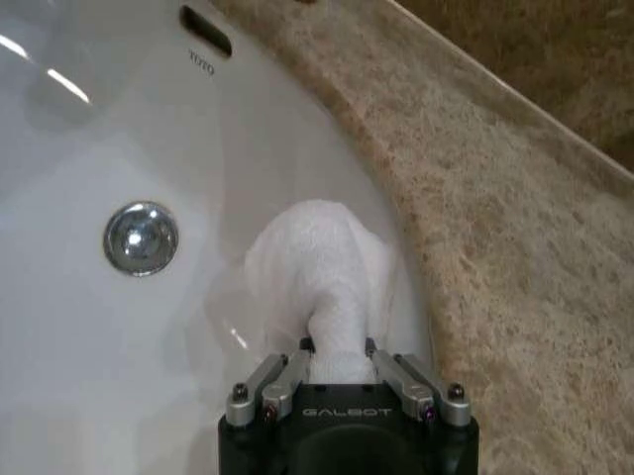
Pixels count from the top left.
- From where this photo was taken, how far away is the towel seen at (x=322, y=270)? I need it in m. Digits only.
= 0.183
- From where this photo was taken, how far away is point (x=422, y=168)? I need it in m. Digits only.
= 0.200
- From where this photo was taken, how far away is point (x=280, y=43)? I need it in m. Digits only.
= 0.219
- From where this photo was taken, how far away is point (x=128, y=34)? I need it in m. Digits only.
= 0.258
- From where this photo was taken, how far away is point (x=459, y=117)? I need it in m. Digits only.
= 0.235
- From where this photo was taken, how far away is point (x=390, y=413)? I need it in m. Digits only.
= 0.121
